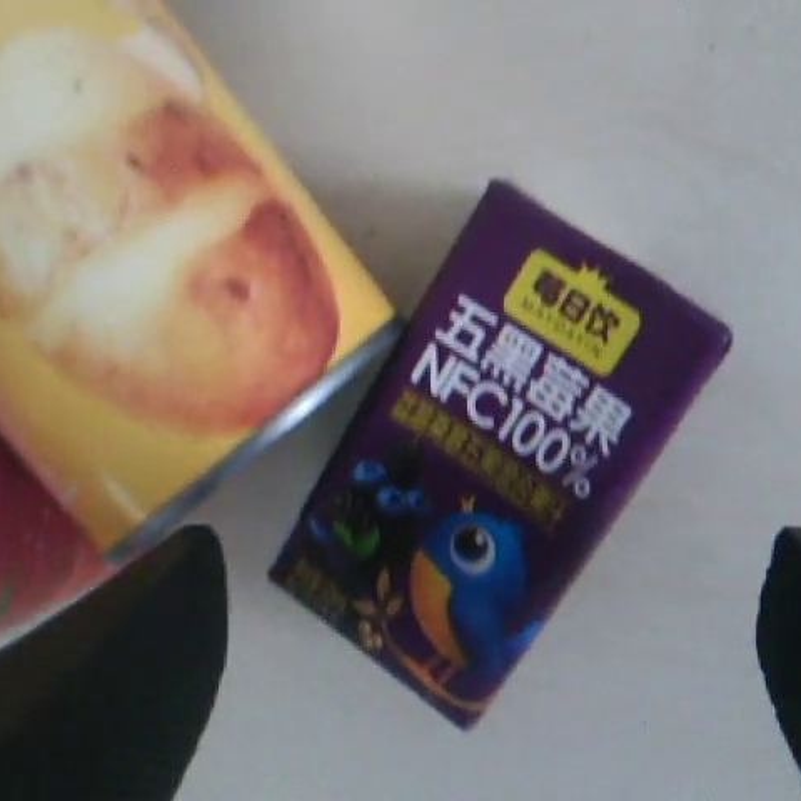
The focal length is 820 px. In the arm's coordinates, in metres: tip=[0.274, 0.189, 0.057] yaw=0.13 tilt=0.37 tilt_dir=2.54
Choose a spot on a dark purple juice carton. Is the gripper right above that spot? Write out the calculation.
Dark purple juice carton: pixel (506, 518)
Going straight down, the gripper lands at: (537, 529)
Error right in the image: about -0.006 m
Error up in the image: about 0.002 m
Image right, in the arm's axes = (cos(yaw), sin(yaw)) = (cos(0.13), sin(0.13)) = (0.992, 0.130)
Image up, in the arm's axes = (-sin(yaw), cos(yaw)) = (-0.130, 0.992)
Move = error right * image right + error up * image up = -0.006 * (0.992, 0.130) + 0.002 * (-0.130, 0.992) = (-0.006, 0.001) m
Target = tip + move = (0.274, 0.189) + (-0.006, 0.001) = (0.268, 0.190) m
Length of the move = sqrt((-0.006)^2 + 0.001^2) = 0.006 m
Lined up (within 0.02 m)? 0.006 < 0.02, so yes
